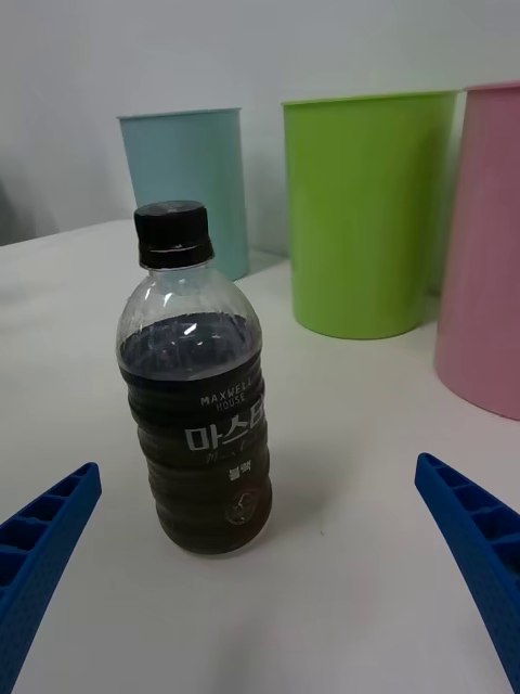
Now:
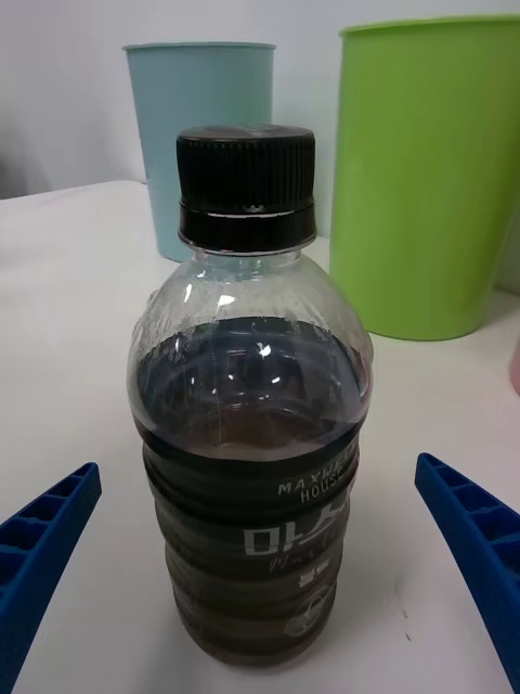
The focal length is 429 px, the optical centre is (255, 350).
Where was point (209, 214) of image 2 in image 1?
[153, 251]
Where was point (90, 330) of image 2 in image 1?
[96, 344]
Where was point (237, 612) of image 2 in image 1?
[191, 499]
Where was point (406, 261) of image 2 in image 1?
[346, 276]
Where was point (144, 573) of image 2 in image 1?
[137, 504]
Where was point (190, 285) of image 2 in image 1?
[148, 290]
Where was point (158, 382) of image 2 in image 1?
[132, 342]
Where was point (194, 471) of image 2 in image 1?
[153, 391]
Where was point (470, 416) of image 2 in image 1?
[395, 394]
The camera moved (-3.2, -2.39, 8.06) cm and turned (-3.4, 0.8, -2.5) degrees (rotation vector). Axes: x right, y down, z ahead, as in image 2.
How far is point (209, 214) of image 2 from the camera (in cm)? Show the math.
Same point in image 1: (153, 251)
Lens distortion: small
Corrected for the turn = (153, 251) rotated by (3.4, -0.8, 2.5) degrees = (150, 219)
Disparity in x = 150 - 209 = -59 px
Pixels from centre = 150 - 255 = -105 px
Depth = (focal length × move right - pixels from centre × move ahead) / disparity = (429 × (-3.2) - (-105) × 8.06) / (-59) = (-1372.8 - (-846.3)) / (-59) = -526.5 / (-59) = 8.9 cm
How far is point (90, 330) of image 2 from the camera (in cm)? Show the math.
Same point in image 1: (96, 344)
Lens distortion: small
Corrected for the turn = (96, 344) rotated by (3.4, -0.8, 2.5) degrees = (90, 311)
Disparity in y = 311 - 330 = -19 px
Pixels from centre = 311 - 350 = -39 px
Depth = (focal length × move down - pixels from centre × move ahead) / disparity = (429 × (-2.39) - (-39) × 8.06) / (-19) = (-1025.31 - (-314.34)) / (-19) = -710.97 / (-19) = 37.4 cm
